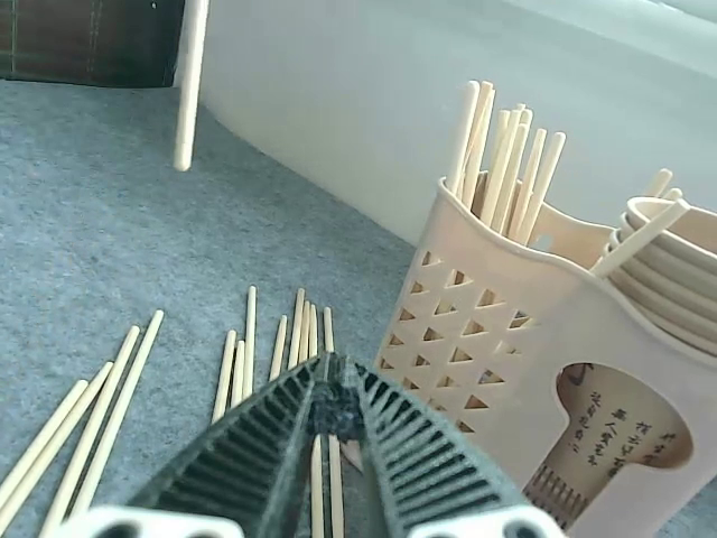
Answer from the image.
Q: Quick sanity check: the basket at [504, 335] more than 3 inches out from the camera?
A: yes
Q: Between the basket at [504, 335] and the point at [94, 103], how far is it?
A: approx. 22.6 inches
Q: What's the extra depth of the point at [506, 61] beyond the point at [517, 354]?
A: approx. 9.7 inches
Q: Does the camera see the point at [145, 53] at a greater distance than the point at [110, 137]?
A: yes
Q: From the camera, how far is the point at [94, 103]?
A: approx. 23.0 inches
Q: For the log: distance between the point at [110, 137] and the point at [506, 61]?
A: approx. 15.6 inches
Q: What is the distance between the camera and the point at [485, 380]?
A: approx. 8.5 inches
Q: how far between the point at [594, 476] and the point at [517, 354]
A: approx. 2.3 inches
